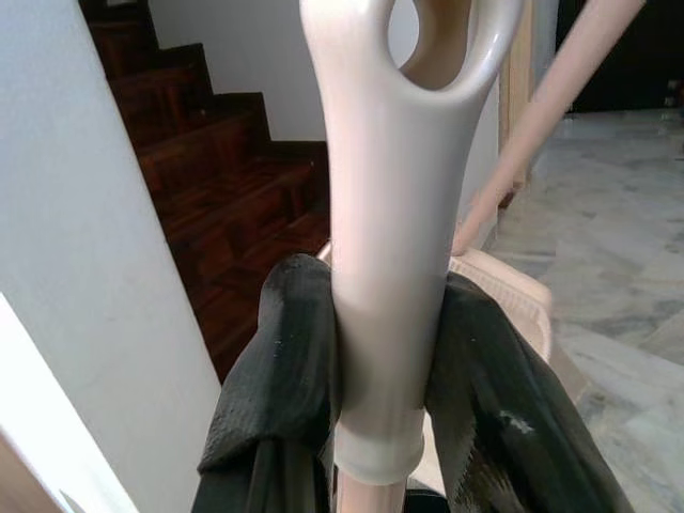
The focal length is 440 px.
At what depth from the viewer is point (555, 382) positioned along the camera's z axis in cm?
6.7

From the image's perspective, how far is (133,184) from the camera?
396 millimetres

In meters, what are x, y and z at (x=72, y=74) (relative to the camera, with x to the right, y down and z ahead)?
(-0.213, -0.141, 0.340)

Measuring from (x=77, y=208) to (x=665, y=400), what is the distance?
48.28 inches

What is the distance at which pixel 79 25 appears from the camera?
1.115 ft

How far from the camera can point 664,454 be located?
2.960 ft

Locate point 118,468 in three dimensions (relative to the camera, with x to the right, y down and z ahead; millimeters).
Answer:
(-223, 210, 426)

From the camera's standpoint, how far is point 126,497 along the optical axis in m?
0.45

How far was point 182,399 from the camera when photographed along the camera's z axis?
1.585 ft

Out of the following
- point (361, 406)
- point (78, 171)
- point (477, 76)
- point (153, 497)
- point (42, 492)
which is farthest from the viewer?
point (42, 492)

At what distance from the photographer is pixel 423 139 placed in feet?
0.20

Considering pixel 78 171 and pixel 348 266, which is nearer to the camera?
pixel 348 266

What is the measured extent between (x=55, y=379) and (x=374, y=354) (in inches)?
15.33

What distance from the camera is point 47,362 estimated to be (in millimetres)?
357

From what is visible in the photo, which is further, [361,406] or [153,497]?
[153,497]

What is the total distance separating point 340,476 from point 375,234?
2.53 inches

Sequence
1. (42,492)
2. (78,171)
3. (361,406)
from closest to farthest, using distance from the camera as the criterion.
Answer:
1. (361,406)
2. (78,171)
3. (42,492)

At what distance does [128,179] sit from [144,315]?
0.437 ft

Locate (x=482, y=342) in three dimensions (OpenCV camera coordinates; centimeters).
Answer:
(2.2, 1.4, 7.0)

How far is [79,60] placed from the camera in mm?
343

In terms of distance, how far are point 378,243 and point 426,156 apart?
0.049 ft

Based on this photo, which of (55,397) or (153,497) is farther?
(153,497)

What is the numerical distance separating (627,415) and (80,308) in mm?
1118
